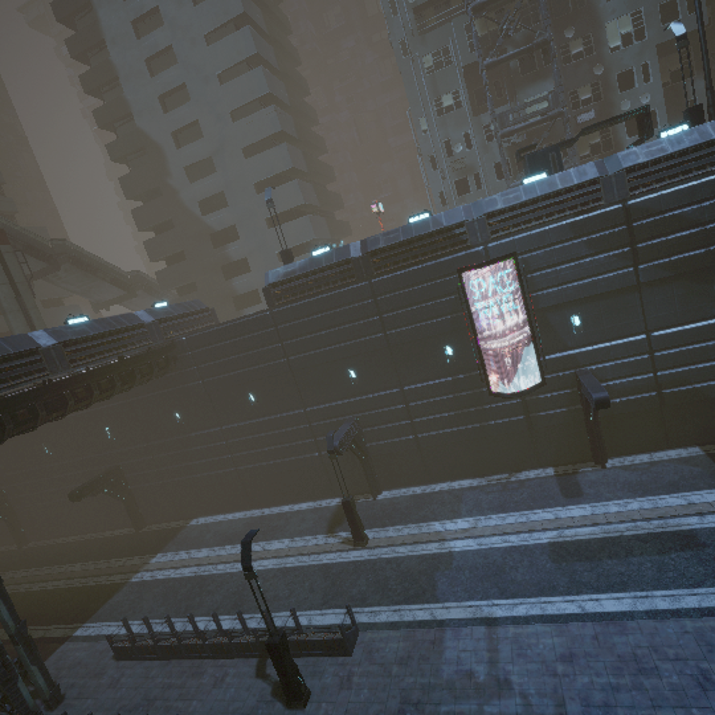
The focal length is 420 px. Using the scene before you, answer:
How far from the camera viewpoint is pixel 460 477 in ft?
77.1

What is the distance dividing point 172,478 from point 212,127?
28.9 m

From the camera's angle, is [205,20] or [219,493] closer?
[219,493]

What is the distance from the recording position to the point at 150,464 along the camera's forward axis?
2923 cm

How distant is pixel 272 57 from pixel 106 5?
1430cm

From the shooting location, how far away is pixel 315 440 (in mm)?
25306

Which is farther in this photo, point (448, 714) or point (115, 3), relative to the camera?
point (115, 3)

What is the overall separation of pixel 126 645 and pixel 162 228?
34.7 m

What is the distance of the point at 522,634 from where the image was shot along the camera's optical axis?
13287 millimetres

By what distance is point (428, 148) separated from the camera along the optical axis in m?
35.3

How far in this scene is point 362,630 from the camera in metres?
15.5

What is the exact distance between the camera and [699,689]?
33.8 feet

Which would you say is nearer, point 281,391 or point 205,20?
point 281,391

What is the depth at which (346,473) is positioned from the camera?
2546 cm

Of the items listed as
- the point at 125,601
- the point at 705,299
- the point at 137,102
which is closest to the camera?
the point at 705,299

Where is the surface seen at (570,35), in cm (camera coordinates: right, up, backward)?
(1450, 2190, -2830)

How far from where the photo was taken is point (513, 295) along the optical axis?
66.2 feet

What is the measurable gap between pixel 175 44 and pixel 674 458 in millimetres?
46009

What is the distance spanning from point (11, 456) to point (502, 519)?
117 feet

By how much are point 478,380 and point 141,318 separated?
1904cm

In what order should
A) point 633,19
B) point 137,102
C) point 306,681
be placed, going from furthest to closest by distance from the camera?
point 137,102, point 633,19, point 306,681

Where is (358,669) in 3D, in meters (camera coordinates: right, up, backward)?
(0.05, -10.33, -14.03)

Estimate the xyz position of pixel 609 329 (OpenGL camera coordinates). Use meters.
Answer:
(11.91, 1.33, -19.53)
